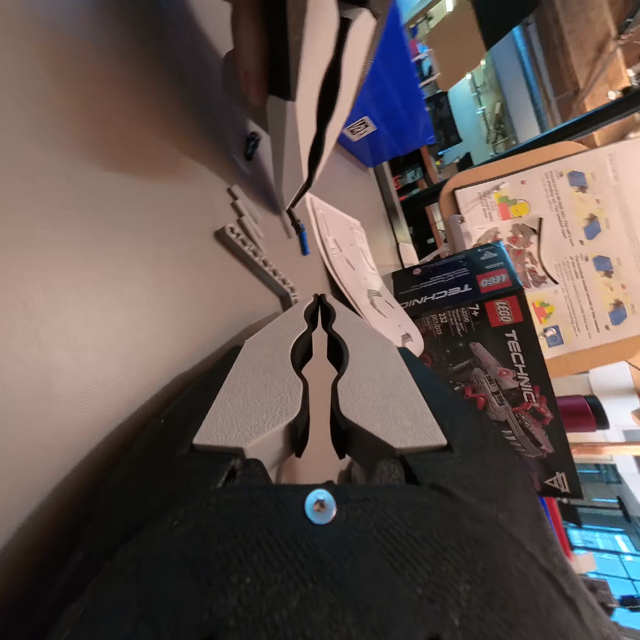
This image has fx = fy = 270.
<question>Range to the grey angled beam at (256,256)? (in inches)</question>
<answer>Close to 5.7in.</answer>
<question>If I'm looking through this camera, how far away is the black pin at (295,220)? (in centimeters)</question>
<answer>Roughly 19.0cm from the viewpoint.</answer>
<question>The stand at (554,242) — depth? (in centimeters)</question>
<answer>40.3cm or so.</answer>
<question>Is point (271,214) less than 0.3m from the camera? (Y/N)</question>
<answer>Y</answer>
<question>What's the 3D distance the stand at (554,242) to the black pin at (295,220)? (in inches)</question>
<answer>That's roughly 16.9in.</answer>
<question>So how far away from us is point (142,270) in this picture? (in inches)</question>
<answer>Roughly 3.9in.</answer>
